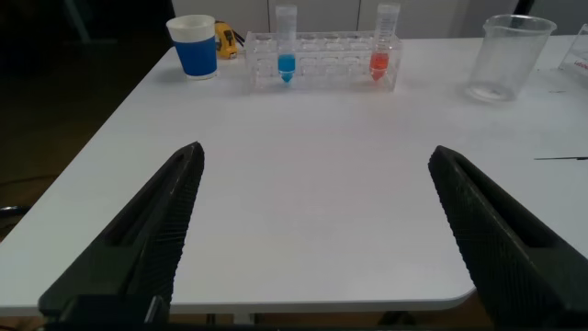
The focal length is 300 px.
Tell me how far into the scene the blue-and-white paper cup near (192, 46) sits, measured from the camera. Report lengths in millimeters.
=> 482 millimeters
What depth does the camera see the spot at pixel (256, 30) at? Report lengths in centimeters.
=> 133.6 centimeters
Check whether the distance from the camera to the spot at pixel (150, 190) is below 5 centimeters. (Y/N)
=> N
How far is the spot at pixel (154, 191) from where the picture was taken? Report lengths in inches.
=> 3.5 inches
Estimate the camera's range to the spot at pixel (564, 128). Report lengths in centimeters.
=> 39.0 centimeters
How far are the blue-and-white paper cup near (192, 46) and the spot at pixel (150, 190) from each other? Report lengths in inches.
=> 17.9 inches
